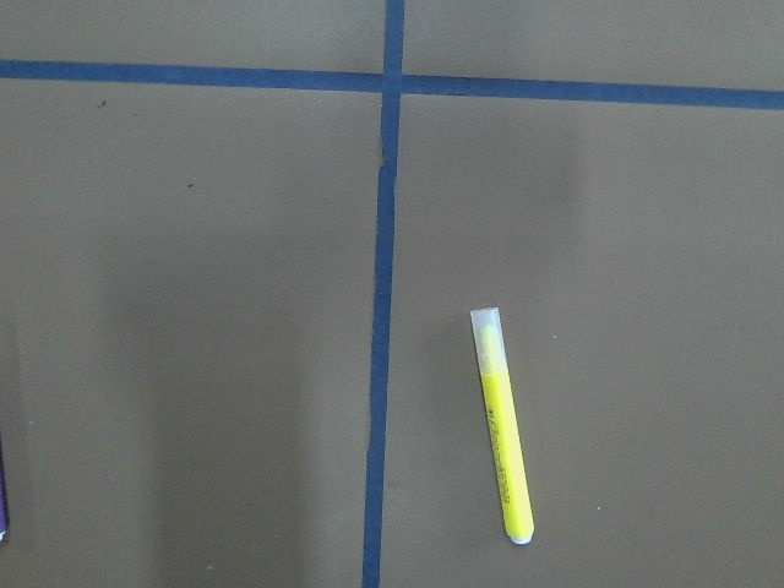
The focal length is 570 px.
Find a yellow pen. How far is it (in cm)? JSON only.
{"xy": [502, 424], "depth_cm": 31.6}
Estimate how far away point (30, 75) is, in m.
0.313
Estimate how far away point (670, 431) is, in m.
0.327
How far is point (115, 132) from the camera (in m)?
0.315
